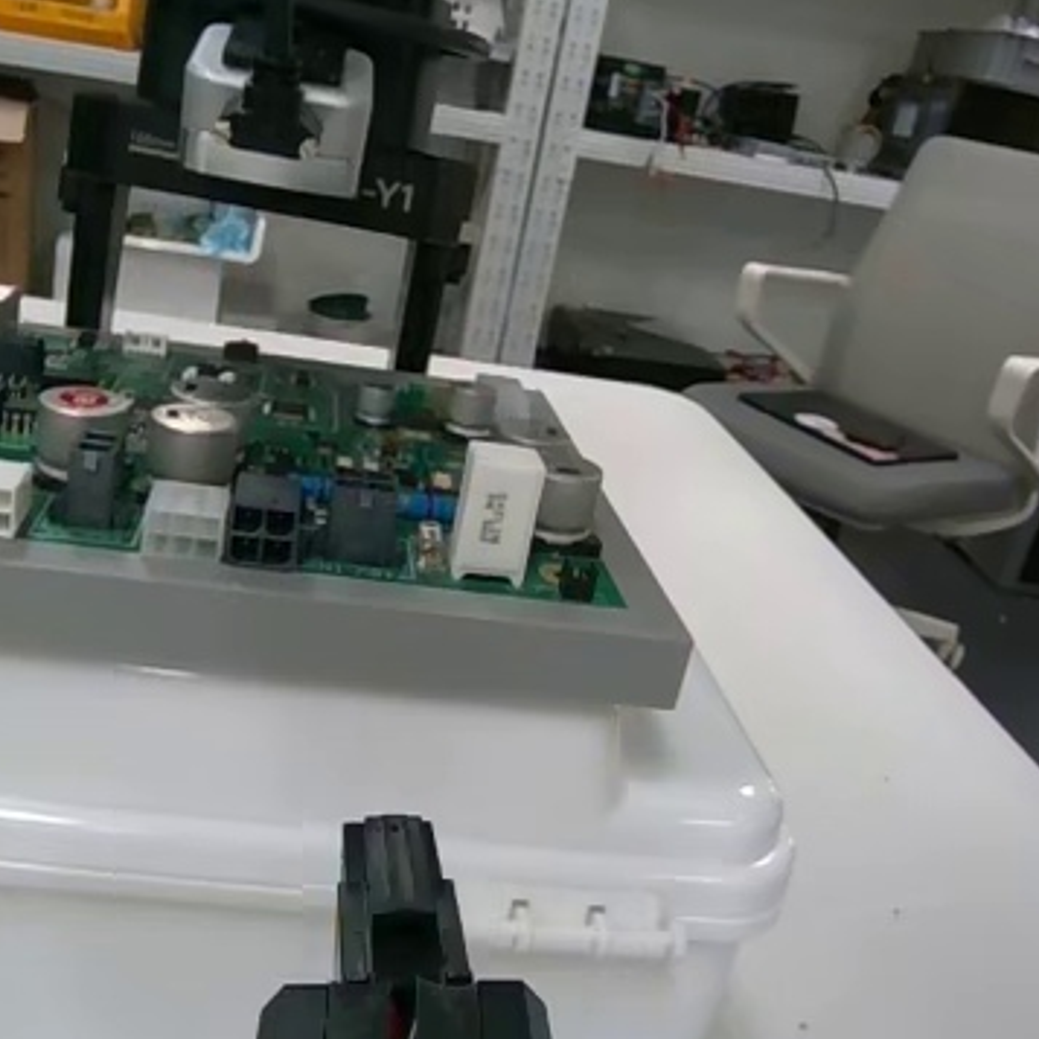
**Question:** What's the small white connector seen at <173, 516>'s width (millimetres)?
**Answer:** Approximately 14 millimetres

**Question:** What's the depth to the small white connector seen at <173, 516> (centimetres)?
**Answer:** Approximately 20.8 centimetres

